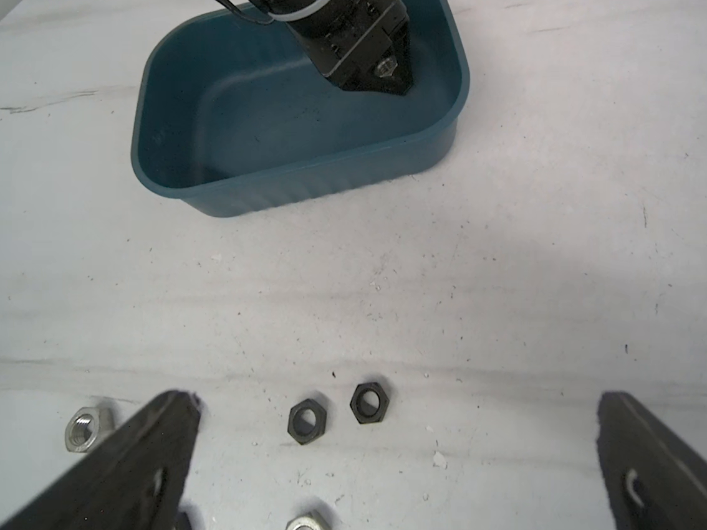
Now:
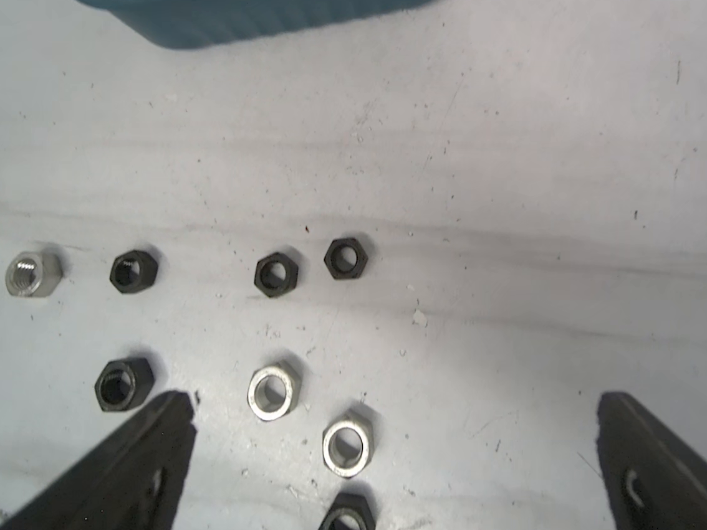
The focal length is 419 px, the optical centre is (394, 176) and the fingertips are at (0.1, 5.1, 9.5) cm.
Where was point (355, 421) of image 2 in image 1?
out of view
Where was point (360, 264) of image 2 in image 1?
[382, 407]
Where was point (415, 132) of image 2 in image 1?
[425, 279]
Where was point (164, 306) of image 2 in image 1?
[205, 456]
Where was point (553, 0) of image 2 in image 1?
[532, 161]
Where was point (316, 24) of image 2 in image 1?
[338, 191]
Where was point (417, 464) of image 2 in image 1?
out of view
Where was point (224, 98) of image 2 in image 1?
[261, 256]
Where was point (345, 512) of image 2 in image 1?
out of view
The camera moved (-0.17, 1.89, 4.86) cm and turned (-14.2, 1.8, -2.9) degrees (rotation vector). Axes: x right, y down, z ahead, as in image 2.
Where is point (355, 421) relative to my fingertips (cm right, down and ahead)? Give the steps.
Match in image 1: out of view, so can't triangulate
Depth: about 20.7 cm
Right of the camera: about -1.9 cm
Down from the camera: about 11.3 cm
From the fingertips = (right, down, depth) - fingertips = (-1.9, 11.3, 20.7) - (0.1, 5.1, 9.5) = (-2.0, 6.2, 11.2) cm
Is that point where the fingertips would close? no
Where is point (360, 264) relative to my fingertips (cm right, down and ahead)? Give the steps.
Match in image 1: (382, 407)
Lens distortion: small, but non-square pixels can throw off triangulation
Depth: about 22.3 cm
Right of the camera: about -1.8 cm
Down from the camera: about 4.4 cm
From the fingertips = (right, down, depth) - fingertips = (-1.8, 4.4, 22.3) - (0.1, 5.1, 9.5) = (-1.9, -0.7, 12.8) cm
Is that point where the fingertips would close? no
